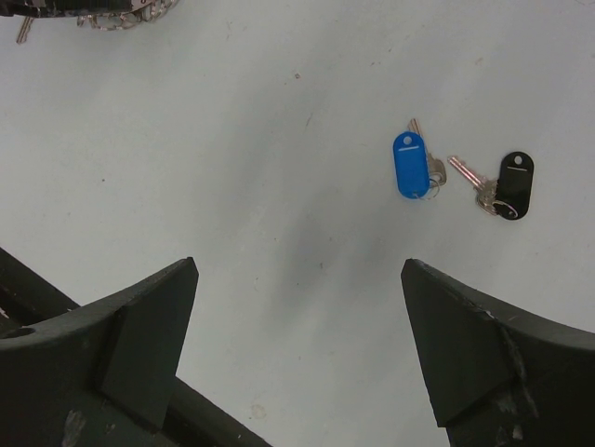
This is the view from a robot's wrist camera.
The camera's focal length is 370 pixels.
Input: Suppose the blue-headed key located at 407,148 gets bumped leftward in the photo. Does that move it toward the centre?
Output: yes
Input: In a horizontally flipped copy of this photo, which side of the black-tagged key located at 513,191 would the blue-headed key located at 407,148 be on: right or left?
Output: right
